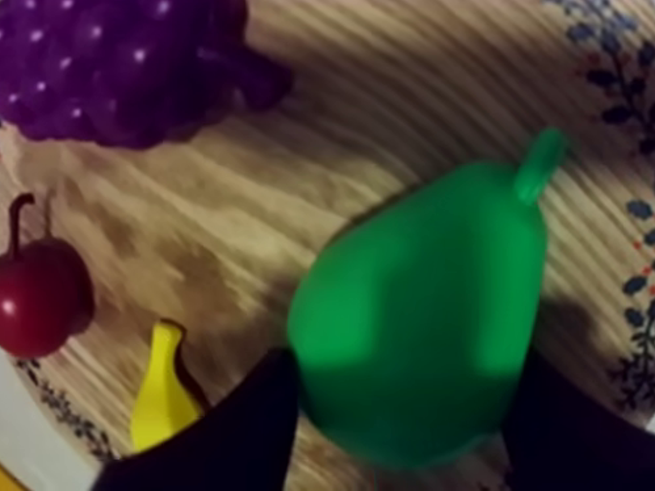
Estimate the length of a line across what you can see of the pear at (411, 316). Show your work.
Actual span ~ 7.3 cm
Edges: (386, 464), (435, 181)
Apparent span = sqrt((435 - 386)**2 + (464 - 181)**2) = 287 px
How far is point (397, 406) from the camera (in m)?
0.11
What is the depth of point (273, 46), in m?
0.15
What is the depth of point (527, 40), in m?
0.13
